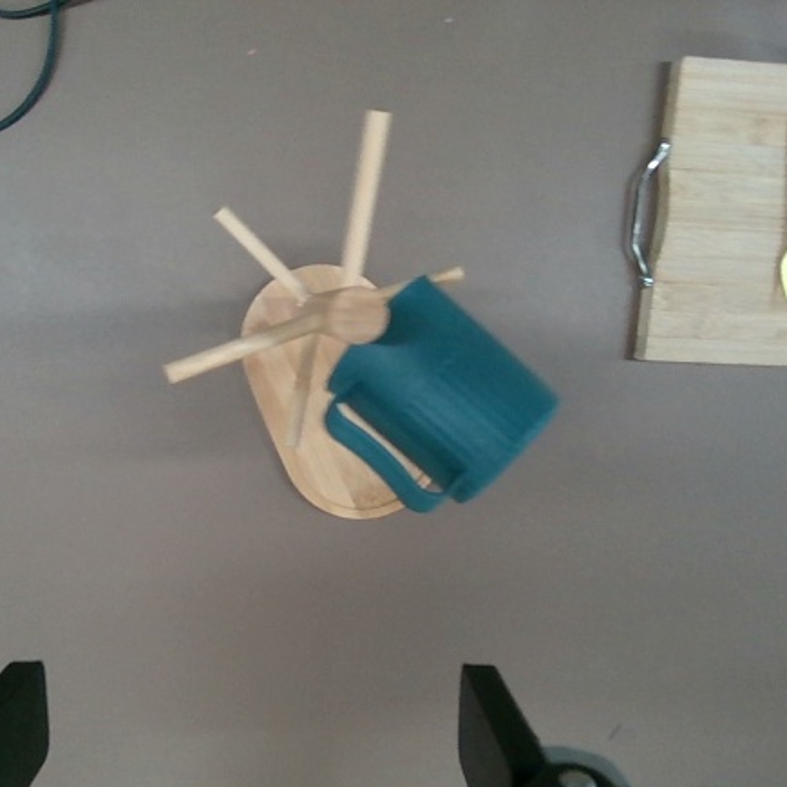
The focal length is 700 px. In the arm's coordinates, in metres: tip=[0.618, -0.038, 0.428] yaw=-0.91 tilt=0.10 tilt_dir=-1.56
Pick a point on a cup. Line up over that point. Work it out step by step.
Cup: at (445, 389)
Going straight down, the gripper lands at: (245, 441)
Gap right in the picture: about 0.095 m
Gap up in the picture: about 0.060 m
Picture right, in the arm's axes = (cos(yaw), sin(yaw)) = (cos(-0.91), sin(-0.91)) = (0.614, -0.790)
Picture up, in the arm's axes = (-sin(yaw), cos(yaw)) = (0.790, 0.614)
Move = gap right * picture right + gap up * picture up = 0.095 * (0.614, -0.790) + 0.060 * (0.790, 0.614) = (0.106, -0.038) m
Target = tip + move = (0.618, -0.038) + (0.106, -0.038) = (0.724, -0.076) m
Length of the move = sqrt(0.106^2 + (-0.038)^2) = 0.113 m
Lined up already (within 0.02 m)? 0.113 >= 0.02, so no
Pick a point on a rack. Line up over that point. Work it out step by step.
Rack: at (288, 427)
Going straight down, the gripper lands at: (245, 441)
Gap right in the picture: about 0.036 m
Gap up in the picture: about 0.012 m
Picture right, in the arm's axes = (cos(yaw), sin(yaw)) = (cos(-0.91), sin(-0.91)) = (0.614, -0.790)
Picture up, in the arm's axes = (-sin(yaw), cos(yaw)) = (0.790, 0.614)
Move = gap right * picture right + gap up * picture up = 0.036 * (0.614, -0.790) + 0.012 * (0.790, 0.614) = (0.032, -0.021) m
Target = tip + move = (0.618, -0.038) + (0.032, -0.021) = (0.650, -0.059) m
Length of the move = sqrt(0.032^2 + (-0.021)^2) = 0.038 m
Lined up already (within 0.02 m)? 0.038 >= 0.02, so no
